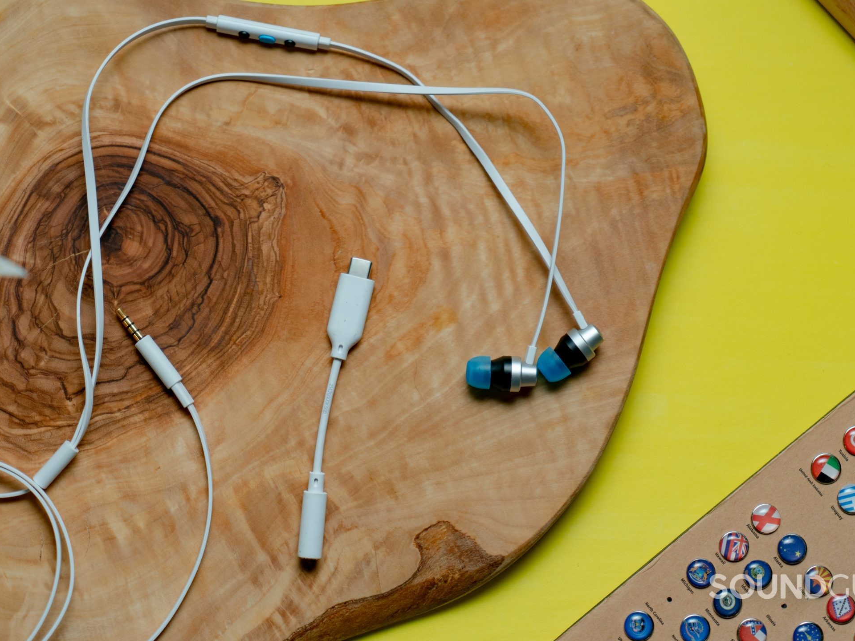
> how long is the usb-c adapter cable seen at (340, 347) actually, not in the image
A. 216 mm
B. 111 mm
B.
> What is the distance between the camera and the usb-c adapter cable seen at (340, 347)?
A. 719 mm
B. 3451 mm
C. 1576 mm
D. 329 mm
D.
